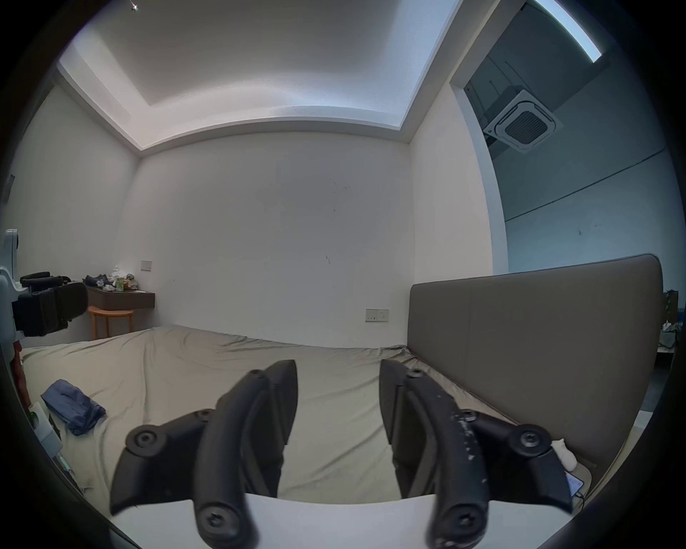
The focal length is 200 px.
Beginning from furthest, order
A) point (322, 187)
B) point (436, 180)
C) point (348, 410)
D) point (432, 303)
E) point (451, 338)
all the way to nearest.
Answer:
point (322, 187)
point (436, 180)
point (432, 303)
point (451, 338)
point (348, 410)

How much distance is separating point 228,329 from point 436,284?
152.0cm

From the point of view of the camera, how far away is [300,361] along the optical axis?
3.562 feet

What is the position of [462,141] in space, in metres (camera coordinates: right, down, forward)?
(0.680, -0.767, 0.862)

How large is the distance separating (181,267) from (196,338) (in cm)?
68.8

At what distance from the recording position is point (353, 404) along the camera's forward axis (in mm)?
661

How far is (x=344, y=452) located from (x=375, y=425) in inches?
6.46

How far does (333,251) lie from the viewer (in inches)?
59.86

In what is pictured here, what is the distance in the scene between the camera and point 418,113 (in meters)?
1.25

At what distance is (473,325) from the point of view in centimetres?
72.1

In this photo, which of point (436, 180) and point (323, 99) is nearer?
point (436, 180)

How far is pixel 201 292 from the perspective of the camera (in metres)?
1.40

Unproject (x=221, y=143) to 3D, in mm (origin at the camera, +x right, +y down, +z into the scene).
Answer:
(-1230, -1331, 1518)

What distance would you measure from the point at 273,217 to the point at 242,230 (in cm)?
27.7

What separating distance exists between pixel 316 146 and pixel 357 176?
0.48m

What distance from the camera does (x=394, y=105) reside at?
1.52 metres

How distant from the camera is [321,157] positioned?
5.199 ft

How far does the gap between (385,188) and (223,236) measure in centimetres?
141.3

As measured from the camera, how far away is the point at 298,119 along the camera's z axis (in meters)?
1.45

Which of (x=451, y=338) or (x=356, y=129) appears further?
(x=356, y=129)

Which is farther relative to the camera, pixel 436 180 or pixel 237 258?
pixel 237 258

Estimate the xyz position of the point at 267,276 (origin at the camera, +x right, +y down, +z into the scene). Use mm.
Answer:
(-573, 7, 1463)

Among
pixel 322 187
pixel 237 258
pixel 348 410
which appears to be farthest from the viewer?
pixel 322 187
